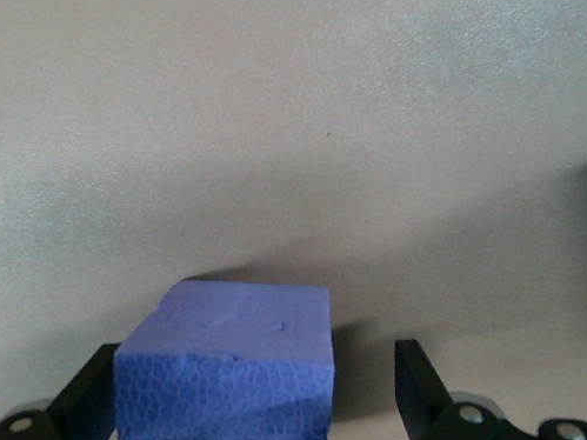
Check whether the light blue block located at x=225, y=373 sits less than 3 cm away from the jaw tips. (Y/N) N
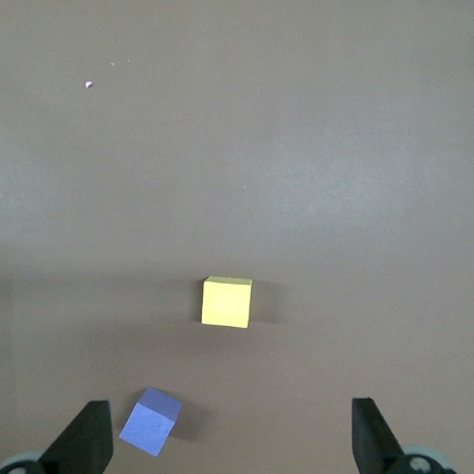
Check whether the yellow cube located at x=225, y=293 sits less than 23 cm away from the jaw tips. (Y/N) N
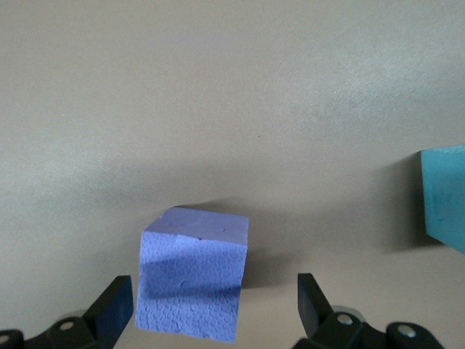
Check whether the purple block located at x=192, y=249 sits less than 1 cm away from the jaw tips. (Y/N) N
